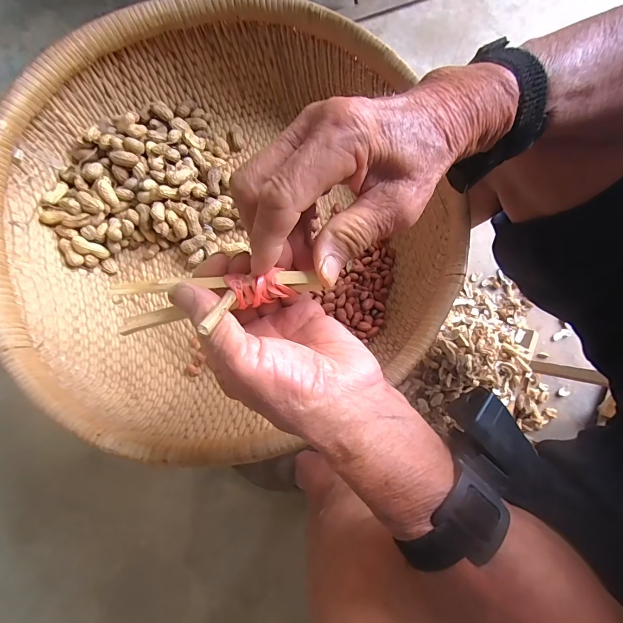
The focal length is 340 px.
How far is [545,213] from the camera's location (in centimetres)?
33.7

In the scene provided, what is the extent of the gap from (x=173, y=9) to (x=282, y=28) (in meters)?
0.119

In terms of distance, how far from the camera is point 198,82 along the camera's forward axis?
1.529 ft

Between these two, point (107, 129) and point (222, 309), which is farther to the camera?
point (107, 129)

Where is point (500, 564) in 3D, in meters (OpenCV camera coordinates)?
(0.100, 0.133, 0.172)

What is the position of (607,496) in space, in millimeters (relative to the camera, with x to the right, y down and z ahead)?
(266, 165, 285)

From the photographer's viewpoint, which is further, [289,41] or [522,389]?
[522,389]

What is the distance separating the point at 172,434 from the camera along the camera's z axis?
1.154 feet

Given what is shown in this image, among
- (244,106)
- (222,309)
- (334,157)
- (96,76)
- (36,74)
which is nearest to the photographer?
(334,157)

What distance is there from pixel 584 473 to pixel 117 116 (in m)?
0.656

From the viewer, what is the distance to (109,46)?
1.312 feet

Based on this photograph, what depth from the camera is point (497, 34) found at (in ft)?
2.927

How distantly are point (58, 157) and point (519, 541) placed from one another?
580mm

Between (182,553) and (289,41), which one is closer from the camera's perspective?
(289,41)

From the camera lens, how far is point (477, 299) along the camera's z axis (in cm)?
73.6

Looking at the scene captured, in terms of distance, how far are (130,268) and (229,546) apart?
58.6 cm

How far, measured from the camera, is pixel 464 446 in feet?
0.671

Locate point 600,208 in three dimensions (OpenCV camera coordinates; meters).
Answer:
(0.274, -0.096, 0.302)

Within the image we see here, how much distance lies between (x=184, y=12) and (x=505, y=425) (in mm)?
516

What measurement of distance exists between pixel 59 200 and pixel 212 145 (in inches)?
7.61

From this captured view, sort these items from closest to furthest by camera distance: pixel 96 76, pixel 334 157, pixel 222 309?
pixel 334 157 < pixel 222 309 < pixel 96 76

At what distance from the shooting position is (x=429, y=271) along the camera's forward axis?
1.221 feet

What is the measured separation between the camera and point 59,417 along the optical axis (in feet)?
1.007
